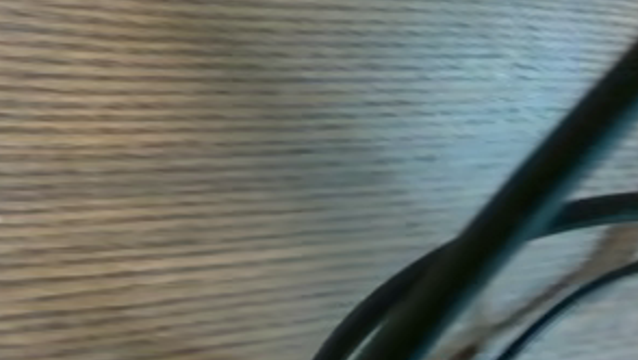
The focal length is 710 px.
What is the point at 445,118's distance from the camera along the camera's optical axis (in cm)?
14.8

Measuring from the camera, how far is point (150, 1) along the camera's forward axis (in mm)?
116

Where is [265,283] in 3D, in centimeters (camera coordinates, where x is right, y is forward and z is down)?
(-1.0, 13.8, 2.0)

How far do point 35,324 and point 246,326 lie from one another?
39 millimetres

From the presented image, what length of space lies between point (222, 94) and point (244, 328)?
1.82 inches

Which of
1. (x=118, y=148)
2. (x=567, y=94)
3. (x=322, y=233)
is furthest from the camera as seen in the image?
(x=567, y=94)

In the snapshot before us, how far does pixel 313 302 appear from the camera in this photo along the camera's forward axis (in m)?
0.144

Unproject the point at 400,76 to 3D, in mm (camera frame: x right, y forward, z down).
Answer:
(16, 140, -20)

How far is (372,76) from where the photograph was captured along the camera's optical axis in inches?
5.42

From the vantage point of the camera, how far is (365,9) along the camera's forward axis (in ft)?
0.438

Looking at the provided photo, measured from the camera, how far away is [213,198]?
0.422ft

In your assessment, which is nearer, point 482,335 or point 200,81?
point 200,81

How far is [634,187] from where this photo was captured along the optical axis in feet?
0.586

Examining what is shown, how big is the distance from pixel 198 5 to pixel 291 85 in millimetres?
22

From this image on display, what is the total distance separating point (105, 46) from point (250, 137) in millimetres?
30

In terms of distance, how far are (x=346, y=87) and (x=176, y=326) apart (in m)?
0.055

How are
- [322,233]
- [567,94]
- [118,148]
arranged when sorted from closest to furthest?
[118,148] → [322,233] → [567,94]

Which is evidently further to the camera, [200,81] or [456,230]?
[456,230]

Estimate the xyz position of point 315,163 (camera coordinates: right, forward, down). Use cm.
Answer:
(-0.1, 13.6, -0.3)

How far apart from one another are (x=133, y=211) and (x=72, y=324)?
23mm

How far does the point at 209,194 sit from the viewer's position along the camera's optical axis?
128 millimetres

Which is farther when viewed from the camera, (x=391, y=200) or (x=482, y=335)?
(x=482, y=335)

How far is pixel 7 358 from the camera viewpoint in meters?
0.118
